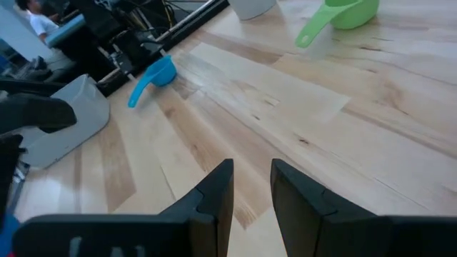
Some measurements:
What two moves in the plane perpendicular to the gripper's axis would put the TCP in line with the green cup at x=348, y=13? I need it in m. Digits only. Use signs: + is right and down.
[0.145, -0.095]
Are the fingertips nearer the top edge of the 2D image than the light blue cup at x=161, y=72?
no
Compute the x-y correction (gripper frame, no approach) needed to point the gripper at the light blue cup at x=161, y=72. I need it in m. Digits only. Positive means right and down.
[-0.156, -0.002]
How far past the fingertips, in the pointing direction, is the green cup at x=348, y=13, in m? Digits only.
0.248
